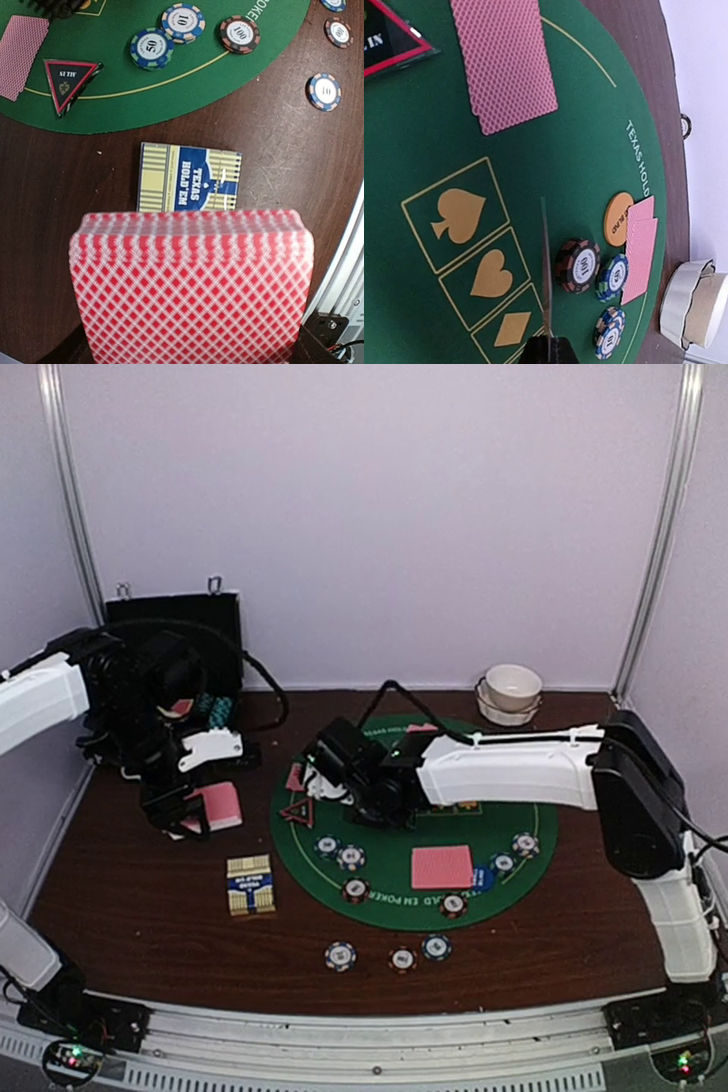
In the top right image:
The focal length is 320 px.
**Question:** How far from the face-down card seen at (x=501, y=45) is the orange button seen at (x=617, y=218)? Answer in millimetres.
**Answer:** 173 mm

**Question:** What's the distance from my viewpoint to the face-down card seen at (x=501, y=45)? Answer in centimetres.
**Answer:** 17.0 cm

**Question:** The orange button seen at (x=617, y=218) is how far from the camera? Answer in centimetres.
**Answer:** 27.0 cm

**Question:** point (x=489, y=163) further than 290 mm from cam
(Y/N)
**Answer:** N

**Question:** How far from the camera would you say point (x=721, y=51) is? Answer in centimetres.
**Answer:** 34.3 cm

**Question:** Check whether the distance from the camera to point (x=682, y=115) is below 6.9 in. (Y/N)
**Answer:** N

